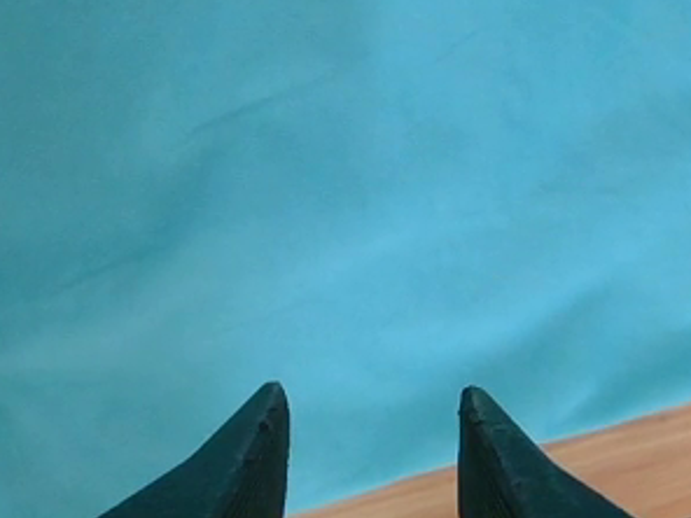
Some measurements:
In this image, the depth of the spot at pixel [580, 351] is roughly 31.5 cm.
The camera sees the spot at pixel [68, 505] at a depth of 27.2 cm.
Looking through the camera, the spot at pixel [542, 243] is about 28.9 cm away.
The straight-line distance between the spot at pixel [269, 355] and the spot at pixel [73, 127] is 9.0 cm.
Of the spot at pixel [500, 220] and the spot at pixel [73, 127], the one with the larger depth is the spot at pixel [500, 220].
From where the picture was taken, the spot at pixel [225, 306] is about 25.9 cm away.
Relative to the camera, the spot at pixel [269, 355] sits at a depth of 27.3 cm.
